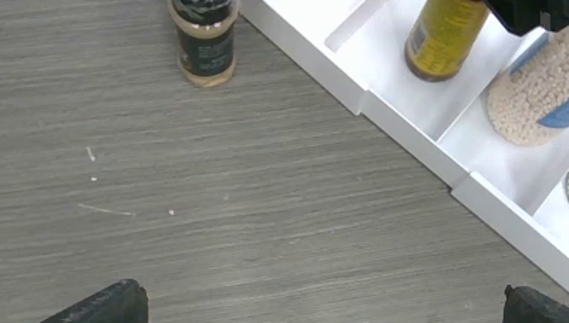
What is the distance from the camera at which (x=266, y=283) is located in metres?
0.40

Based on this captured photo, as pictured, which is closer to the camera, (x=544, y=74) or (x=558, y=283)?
(x=544, y=74)

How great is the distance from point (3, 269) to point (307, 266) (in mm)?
191

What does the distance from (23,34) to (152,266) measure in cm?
18.8

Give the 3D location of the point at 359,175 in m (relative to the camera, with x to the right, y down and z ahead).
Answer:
(0.053, 0.011, 0.428)

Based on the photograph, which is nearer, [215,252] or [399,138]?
[215,252]

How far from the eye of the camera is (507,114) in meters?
0.41

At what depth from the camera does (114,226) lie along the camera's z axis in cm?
40.5

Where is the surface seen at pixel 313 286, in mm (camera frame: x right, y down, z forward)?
(20, 83, 398)

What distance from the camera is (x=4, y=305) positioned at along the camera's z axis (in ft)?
1.26

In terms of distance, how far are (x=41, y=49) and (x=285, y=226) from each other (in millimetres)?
209

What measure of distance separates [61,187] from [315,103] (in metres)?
0.18

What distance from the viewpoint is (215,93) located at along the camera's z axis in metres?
0.44

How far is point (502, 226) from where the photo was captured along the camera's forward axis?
1.335ft

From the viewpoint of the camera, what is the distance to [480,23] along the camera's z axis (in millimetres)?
389

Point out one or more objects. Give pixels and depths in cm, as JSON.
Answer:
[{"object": "blue-labelled jar", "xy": [556, 91], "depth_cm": 36.6}]

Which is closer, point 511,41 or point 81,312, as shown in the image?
point 81,312

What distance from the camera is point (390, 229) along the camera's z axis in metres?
0.41
